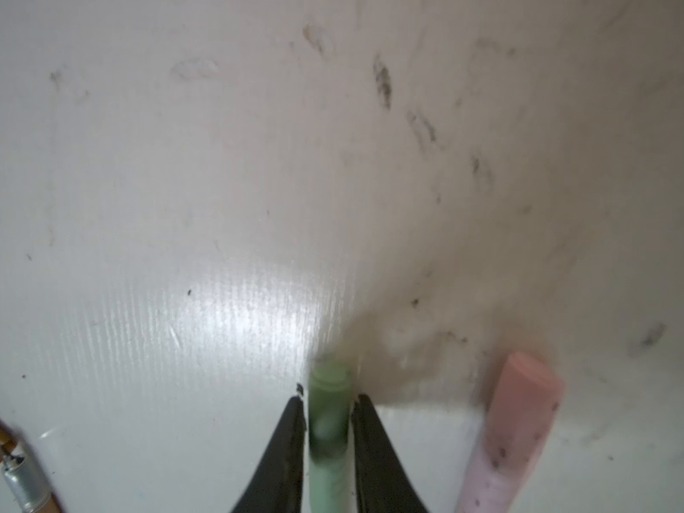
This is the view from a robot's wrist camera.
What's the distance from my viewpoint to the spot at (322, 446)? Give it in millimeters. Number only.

95

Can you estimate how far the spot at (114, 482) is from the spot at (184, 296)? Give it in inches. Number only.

5.0

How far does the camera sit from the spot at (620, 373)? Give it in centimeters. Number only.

8.5

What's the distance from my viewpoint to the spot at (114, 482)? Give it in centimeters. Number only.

14.7

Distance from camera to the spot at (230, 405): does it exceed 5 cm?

yes

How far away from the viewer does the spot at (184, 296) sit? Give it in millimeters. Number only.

99

